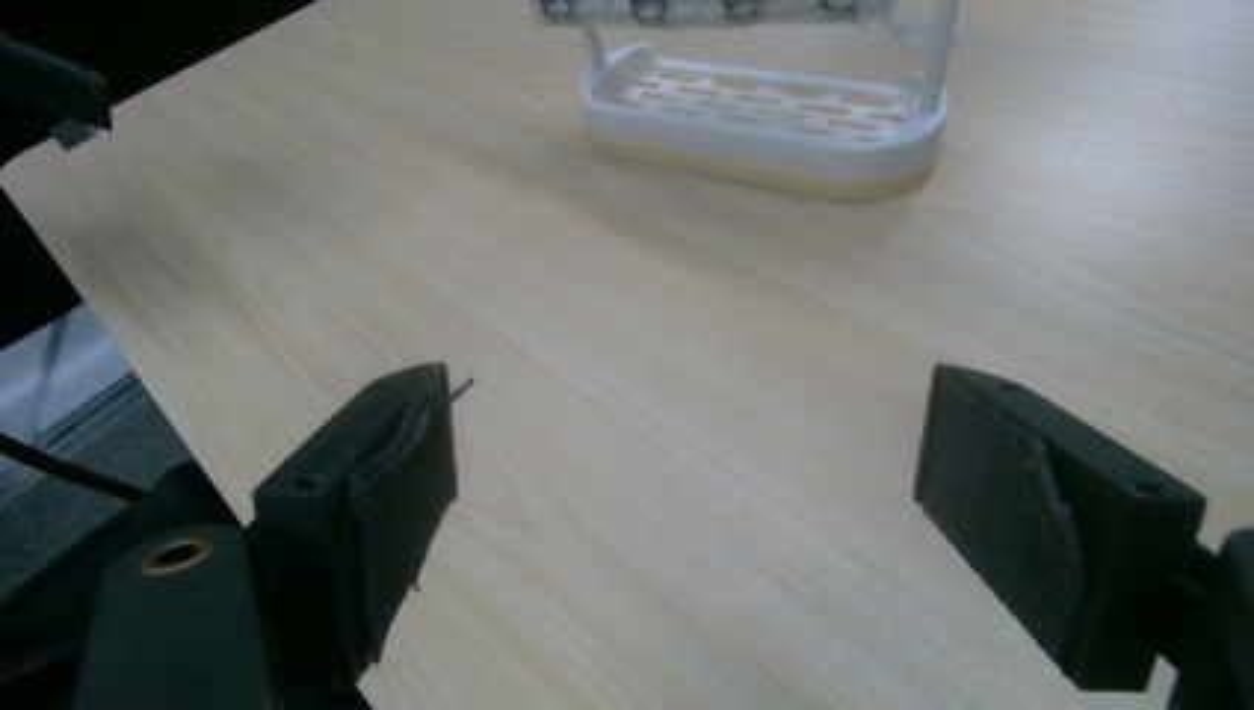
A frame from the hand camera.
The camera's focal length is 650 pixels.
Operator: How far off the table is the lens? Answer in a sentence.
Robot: It's 18.1 centimeters up.
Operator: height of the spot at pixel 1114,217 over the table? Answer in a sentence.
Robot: Its height is 0.0 centimeters.
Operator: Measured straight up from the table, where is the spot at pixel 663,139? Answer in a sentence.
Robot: Its height is 1.6 centimeters.
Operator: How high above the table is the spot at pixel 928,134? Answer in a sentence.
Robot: Its height is 2.4 centimeters.
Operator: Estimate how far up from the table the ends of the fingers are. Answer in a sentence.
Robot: The tips are 8.9 centimeters up.
